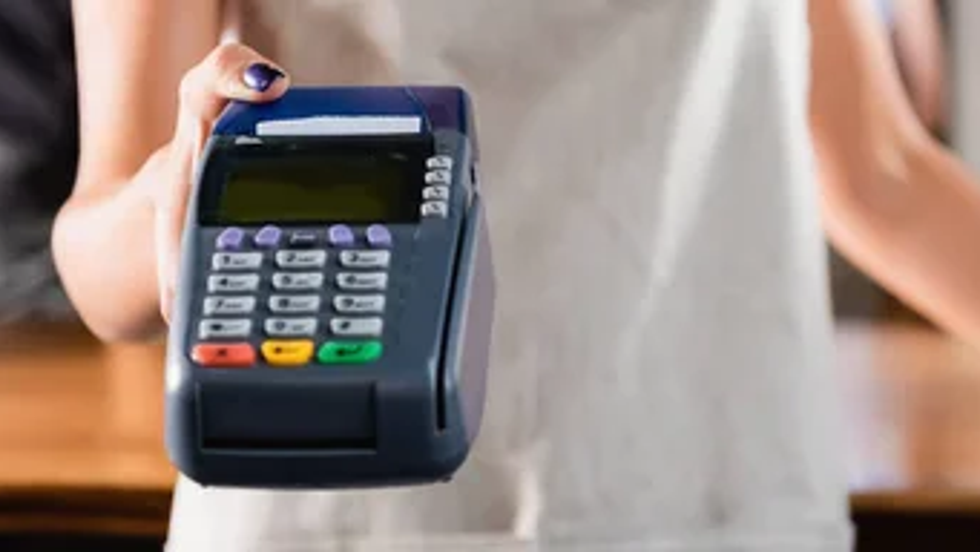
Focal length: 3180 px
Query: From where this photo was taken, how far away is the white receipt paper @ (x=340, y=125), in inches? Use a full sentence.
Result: In this image, the depth of the white receipt paper @ (x=340, y=125) is roughly 44.3in.
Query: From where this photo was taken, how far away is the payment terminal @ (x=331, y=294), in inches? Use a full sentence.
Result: In this image, the depth of the payment terminal @ (x=331, y=294) is roughly 42.1in.
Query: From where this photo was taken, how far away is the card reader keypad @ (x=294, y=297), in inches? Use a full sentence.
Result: In this image, the depth of the card reader keypad @ (x=294, y=297) is roughly 42.2in.
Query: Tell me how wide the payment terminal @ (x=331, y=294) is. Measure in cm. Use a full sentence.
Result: The width across the payment terminal @ (x=331, y=294) works out to 10.4cm.
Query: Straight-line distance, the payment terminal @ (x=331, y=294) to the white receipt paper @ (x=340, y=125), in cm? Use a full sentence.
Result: From the payment terminal @ (x=331, y=294) to the white receipt paper @ (x=340, y=125) it is 8.2cm.
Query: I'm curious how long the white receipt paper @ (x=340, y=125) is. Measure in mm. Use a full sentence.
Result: The longest side of the white receipt paper @ (x=340, y=125) is approximately 58mm.
